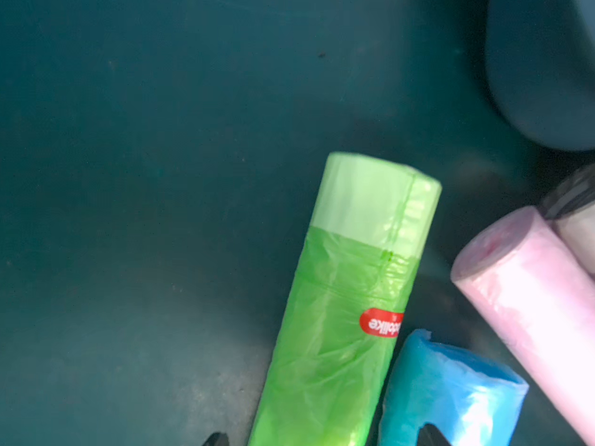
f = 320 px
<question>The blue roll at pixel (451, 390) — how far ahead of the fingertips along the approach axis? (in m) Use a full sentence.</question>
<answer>The remaining forward travel before the fingers are even with the blue roll at pixel (451, 390) is 0.022 m.</answer>
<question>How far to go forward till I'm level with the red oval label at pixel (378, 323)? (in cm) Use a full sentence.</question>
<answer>The approach depth from the fingertips to the red oval label at pixel (378, 323) is about 2.2 cm.</answer>
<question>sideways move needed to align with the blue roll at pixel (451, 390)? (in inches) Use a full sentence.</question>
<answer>Centering the tool tip on the blue roll at pixel (451, 390) calls for a sideways translation of 2.0 in right.</answer>
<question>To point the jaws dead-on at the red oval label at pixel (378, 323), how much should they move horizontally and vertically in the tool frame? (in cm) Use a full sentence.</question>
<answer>The sideways and vertical offset from the gripper's axis to the red oval label at pixel (378, 323) is 2.0 cm right and 2.1 cm up.</answer>
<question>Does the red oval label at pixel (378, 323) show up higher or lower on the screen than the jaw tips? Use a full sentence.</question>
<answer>In the picture, the red oval label at pixel (378, 323) appears higher than the jaw tips.</answer>
